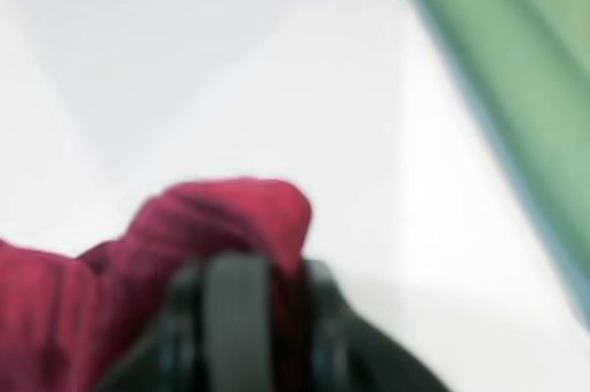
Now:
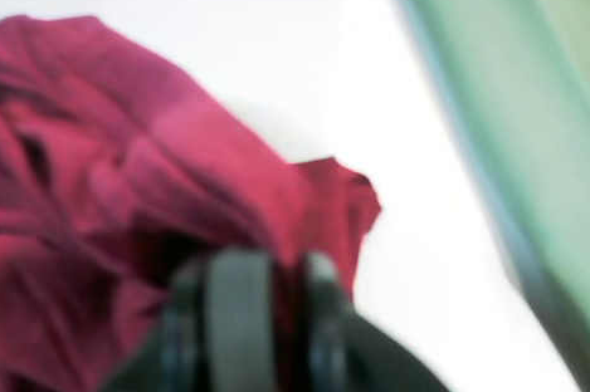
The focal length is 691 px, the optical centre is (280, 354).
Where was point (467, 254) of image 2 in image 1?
[539, 296]
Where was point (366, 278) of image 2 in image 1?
[449, 324]
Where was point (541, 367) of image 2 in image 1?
out of view
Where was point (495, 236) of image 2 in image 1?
[563, 278]
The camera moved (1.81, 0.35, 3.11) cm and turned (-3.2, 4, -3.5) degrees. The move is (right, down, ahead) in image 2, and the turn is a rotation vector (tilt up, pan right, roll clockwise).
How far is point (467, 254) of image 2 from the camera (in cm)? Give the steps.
Match in image 1: (539, 296)
Lens distortion: small
Without the rotation = (539, 296) rotated by (3.2, -4, 3.5) degrees = (491, 273)
Parallax in x = 491 - 467 = 24 px
Pixels from centre = 491 - 280 = 211 px
Depth = (focal length * move right - pixels from centre * move ahead) / parallax = (691 * 1.81 - 211 * 3.11) / 24 = (1250.71 - 656.21) / 24 = 594.5 / 24 = 24.8 cm
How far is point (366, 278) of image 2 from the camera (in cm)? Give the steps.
Match in image 1: (449, 324)
Lens distortion: small
Without the rotation = (449, 324) rotated by (3.2, -4, 3.5) degrees = (402, 295)
Parallax in x = 402 - 366 = 36 px
Pixels from centre = 402 - 280 = 122 px
Depth = (focal length * move right - pixels from centre * move ahead) / parallax = (691 * 1.81 - 122 * 3.11) / 36 = (1250.71 - 379.42) / 36 = 871.29 / 36 = 24.2 cm
